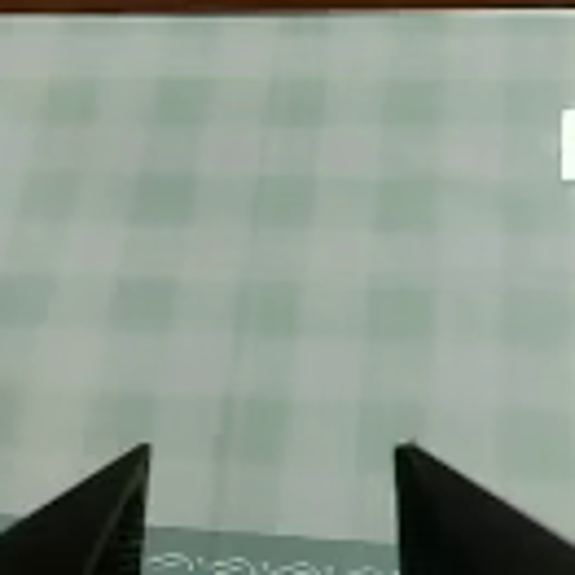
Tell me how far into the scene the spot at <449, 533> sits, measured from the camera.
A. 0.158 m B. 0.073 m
A
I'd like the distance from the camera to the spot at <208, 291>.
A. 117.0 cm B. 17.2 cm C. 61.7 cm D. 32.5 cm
C
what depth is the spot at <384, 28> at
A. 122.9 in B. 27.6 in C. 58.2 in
B
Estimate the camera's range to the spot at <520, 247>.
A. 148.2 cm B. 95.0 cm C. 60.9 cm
C
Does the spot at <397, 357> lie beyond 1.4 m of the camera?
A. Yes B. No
B
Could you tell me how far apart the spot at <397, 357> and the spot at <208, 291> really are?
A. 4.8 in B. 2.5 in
A
